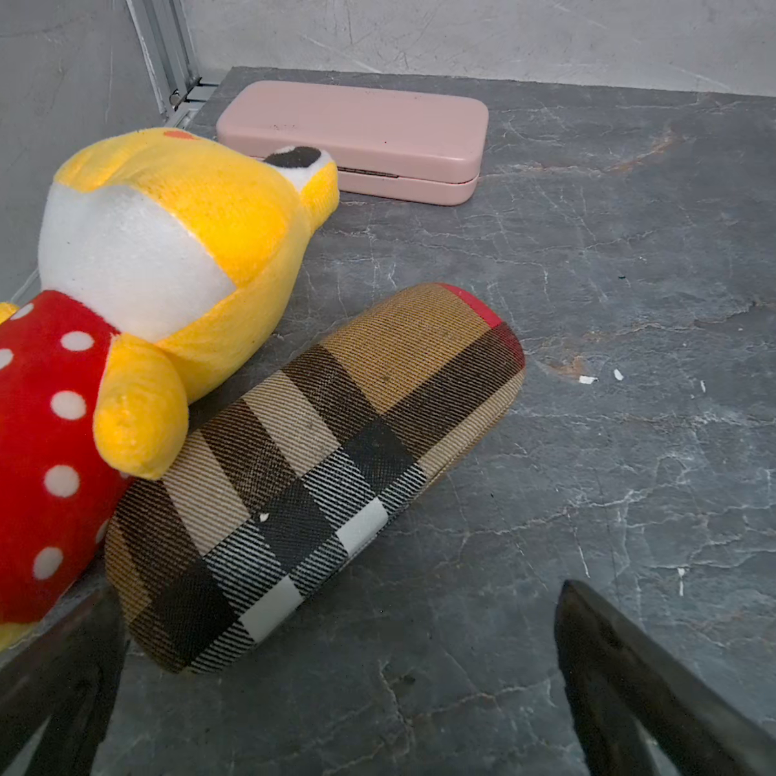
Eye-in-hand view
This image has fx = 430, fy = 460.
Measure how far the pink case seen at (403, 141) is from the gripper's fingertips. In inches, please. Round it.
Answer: 9 inches
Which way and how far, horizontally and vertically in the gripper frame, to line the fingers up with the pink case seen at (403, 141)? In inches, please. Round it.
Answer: right: 1 inch / up: 3 inches
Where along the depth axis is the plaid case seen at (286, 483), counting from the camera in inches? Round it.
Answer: 5 inches
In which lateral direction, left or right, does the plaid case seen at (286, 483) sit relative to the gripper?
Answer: left
